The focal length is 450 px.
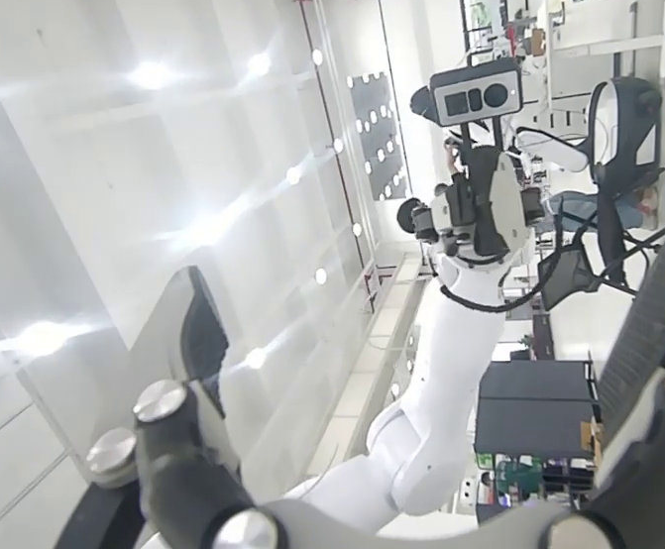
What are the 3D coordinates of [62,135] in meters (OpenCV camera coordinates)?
(-2.014, -1.104, 3.803)

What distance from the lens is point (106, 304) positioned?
4028 millimetres

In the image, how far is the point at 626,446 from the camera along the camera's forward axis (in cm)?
6.4

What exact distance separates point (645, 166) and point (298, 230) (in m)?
4.143

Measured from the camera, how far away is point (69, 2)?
389.1 centimetres

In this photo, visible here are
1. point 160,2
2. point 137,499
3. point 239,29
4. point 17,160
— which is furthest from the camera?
point 239,29

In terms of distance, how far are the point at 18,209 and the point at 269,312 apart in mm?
2423

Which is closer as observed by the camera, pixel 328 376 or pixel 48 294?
pixel 48 294

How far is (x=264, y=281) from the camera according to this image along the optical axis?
17.396 ft

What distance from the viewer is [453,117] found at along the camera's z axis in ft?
1.024

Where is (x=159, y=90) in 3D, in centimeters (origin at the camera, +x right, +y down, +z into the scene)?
(-156.5, -174.7, 438.8)

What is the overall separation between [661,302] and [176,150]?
4810 mm

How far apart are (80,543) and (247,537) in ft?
0.096

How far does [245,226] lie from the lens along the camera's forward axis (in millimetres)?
5106

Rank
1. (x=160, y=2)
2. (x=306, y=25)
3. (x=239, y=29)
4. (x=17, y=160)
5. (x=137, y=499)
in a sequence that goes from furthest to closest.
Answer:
(x=306, y=25), (x=239, y=29), (x=160, y=2), (x=17, y=160), (x=137, y=499)

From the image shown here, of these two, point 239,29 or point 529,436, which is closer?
point 529,436

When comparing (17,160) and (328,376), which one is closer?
(17,160)

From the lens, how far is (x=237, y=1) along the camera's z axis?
16.668 feet

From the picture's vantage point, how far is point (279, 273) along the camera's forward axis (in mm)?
5513

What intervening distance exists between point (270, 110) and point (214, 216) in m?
1.546

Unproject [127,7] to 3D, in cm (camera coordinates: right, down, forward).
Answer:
(-177.3, -240.8, 418.4)

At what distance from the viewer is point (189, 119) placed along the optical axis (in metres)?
4.593

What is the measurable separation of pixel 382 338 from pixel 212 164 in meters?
3.229
